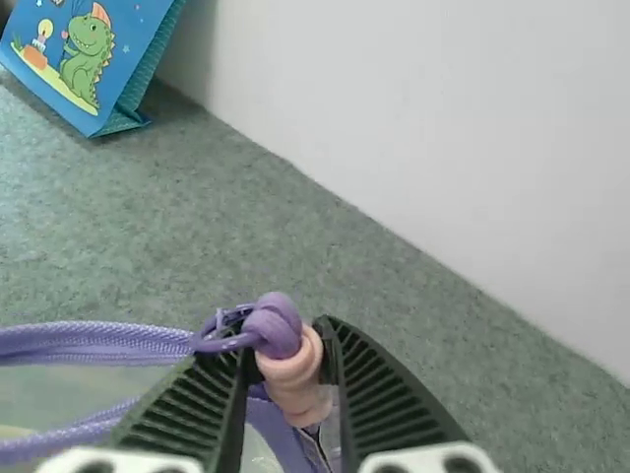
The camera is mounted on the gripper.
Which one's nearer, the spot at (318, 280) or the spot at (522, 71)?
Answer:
the spot at (522, 71)
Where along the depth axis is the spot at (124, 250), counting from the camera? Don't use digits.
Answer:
forty-two centimetres
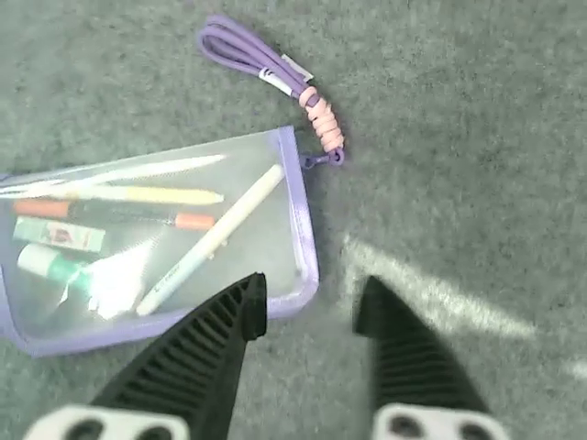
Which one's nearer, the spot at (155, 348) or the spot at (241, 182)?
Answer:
the spot at (155, 348)
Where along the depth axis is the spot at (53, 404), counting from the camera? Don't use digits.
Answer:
twenty-nine centimetres
